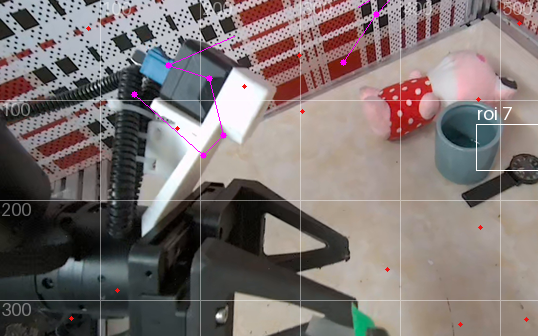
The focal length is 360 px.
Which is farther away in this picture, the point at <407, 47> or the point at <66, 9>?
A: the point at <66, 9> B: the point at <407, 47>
B
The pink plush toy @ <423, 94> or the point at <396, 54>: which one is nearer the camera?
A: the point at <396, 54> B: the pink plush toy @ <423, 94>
B
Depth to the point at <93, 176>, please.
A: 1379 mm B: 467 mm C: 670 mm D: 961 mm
C
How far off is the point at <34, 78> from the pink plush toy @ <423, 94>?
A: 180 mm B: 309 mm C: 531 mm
C
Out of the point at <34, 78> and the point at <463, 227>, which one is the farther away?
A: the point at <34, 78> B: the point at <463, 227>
A
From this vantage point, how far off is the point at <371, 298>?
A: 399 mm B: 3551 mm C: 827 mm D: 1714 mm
A
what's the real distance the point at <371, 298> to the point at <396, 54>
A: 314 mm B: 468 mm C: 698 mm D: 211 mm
B
